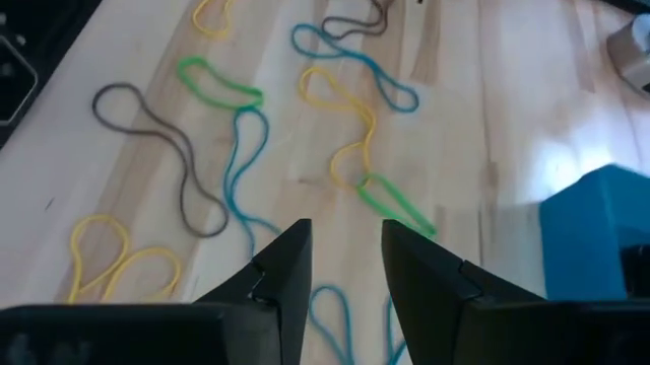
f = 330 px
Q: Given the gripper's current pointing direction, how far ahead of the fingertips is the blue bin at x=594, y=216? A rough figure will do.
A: About 13 cm along the axis.
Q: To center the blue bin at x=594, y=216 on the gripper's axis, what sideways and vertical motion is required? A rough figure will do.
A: It's 20 cm to the right and 6 cm down in the gripper's frame.
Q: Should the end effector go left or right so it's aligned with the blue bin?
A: right
